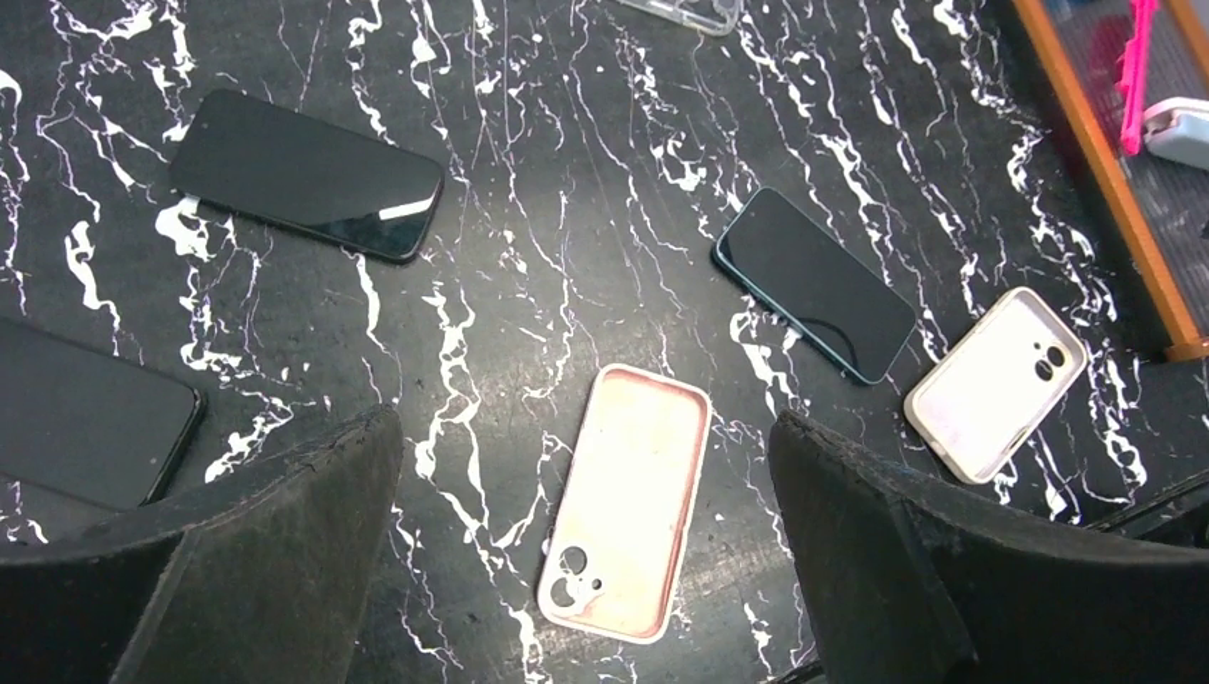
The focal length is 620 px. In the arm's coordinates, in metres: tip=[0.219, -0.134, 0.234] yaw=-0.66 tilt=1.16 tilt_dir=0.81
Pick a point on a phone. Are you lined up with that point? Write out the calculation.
Phone: at (779, 255)
Going straight down, the gripper lands at: (506, 477)
Gap right in the picture ≈ 0.182 m
Gap up in the picture ≈ 0.152 m
Picture right, in the arm's axes = (cos(yaw), sin(yaw)) = (cos(-0.66), sin(-0.66)) = (0.790, -0.613)
Picture up, in the arm's axes = (-sin(yaw), cos(yaw)) = (0.613, 0.790)
Move = gap right × picture right + gap up × picture up = 0.182 × (0.790, -0.613) + 0.152 × (0.613, 0.790) = (0.237, 0.009) m
New position = tip + move = (0.219, -0.134) + (0.237, 0.009) = (0.456, -0.125) m
Length of the move = √(0.237² + 0.009²) = 0.237 m
Lined up (within 0.02 m)? 0.237 ≥ 0.02, so no
